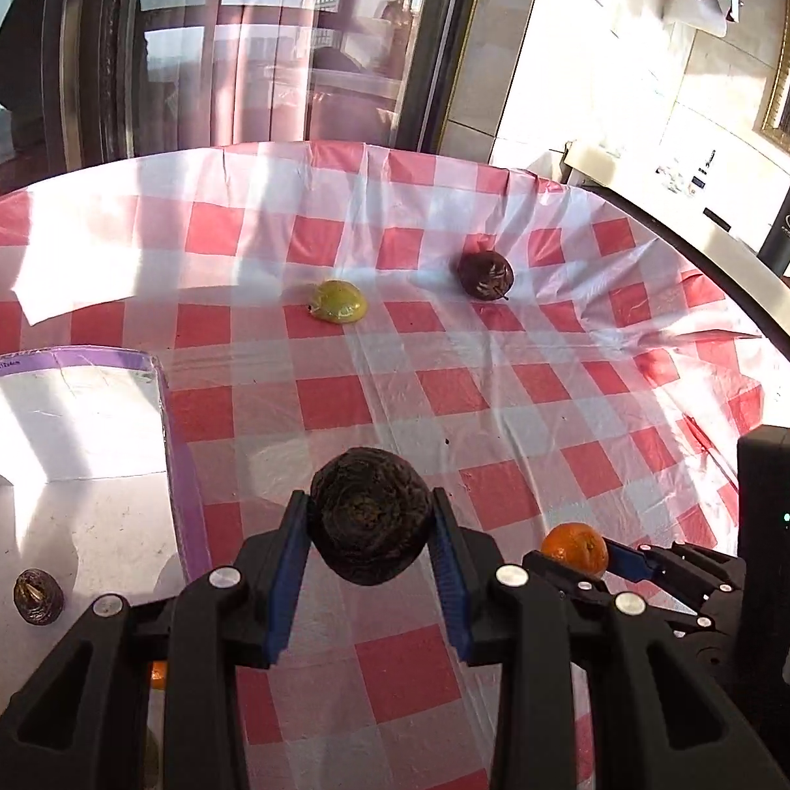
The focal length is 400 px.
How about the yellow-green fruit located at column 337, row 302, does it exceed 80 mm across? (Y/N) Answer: N
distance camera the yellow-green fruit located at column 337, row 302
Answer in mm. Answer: around 397 mm
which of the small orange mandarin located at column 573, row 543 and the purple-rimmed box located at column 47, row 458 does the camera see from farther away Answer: the purple-rimmed box
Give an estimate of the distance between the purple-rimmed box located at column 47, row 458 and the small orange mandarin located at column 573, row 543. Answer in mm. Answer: around 348 mm
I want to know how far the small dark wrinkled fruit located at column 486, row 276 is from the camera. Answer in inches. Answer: around 17.7 in
